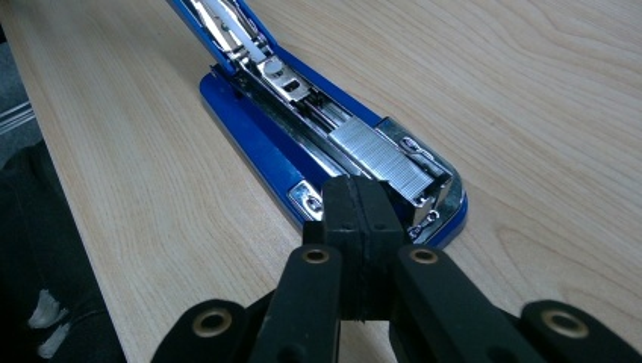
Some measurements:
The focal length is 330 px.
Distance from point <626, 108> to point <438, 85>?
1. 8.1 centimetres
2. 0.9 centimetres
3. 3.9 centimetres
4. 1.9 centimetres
1

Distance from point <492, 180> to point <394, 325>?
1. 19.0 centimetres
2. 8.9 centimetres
2

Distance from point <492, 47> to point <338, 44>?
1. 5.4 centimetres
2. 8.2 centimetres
2

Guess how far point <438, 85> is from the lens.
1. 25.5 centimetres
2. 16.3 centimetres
2

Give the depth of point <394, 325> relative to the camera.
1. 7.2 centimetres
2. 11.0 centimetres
1

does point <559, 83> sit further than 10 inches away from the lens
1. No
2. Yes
1

